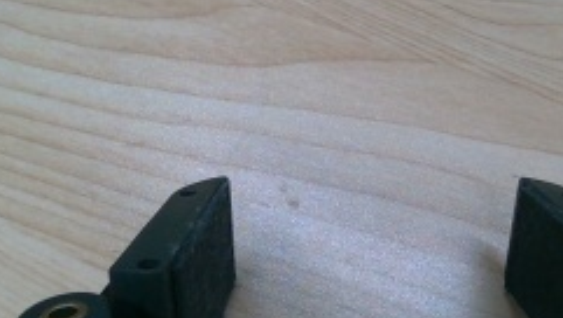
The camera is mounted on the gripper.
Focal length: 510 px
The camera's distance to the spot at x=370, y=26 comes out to 15 centimeters.
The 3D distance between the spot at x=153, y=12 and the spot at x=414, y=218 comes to 10 centimeters.
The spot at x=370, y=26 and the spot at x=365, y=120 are 3 centimeters apart.
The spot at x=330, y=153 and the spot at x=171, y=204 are 5 centimeters apart.
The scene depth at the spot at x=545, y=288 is 8 centimeters.
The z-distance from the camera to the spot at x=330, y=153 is 13 centimeters.
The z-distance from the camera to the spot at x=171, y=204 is 9 centimeters.
